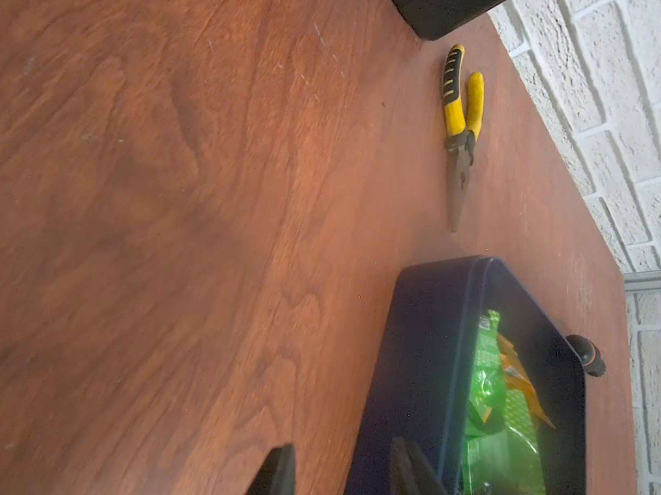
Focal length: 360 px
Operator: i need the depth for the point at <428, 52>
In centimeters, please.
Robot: Roughly 31.4 centimeters from the viewpoint.
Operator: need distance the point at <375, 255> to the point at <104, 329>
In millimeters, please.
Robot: It comes to 147 millimeters.
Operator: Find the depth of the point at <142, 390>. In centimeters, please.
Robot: That's 13.6 centimeters.
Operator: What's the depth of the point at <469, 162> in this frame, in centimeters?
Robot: The point at <469, 162> sits about 31.4 centimeters away.
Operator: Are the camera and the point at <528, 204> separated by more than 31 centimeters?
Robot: yes
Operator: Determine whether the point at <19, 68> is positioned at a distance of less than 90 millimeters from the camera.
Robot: no
